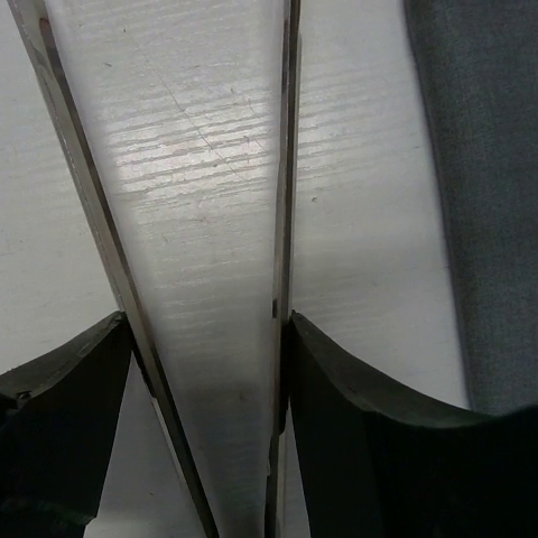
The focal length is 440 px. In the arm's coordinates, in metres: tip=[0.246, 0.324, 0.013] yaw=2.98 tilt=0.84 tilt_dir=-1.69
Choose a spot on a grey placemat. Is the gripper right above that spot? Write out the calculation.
Grey placemat: at (501, 62)
Going straight down, the gripper lands at: (208, 324)
Offset right in the image ≈ 0.094 m
Offset up in the image ≈ 0.085 m
Image right, in the arm's axes = (cos(yaw), sin(yaw)) = (cos(2.98), sin(2.98)) = (-0.987, 0.161)
Image up, in the arm's axes = (-sin(yaw), cos(yaw)) = (-0.161, -0.987)
Move = offset right · image right + offset up · image up = 0.094 · (-0.987, 0.161) + 0.085 · (-0.161, -0.987) = (-0.106, -0.069) m
Goal = tip + move = (0.246, 0.324) + (-0.106, -0.069) = (0.140, 0.255) m
Distance to move = √((-0.106)² + (-0.069)²) = 0.126 m
Lined up (within 0.02 m)? 0.126 ≥ 0.02, so no
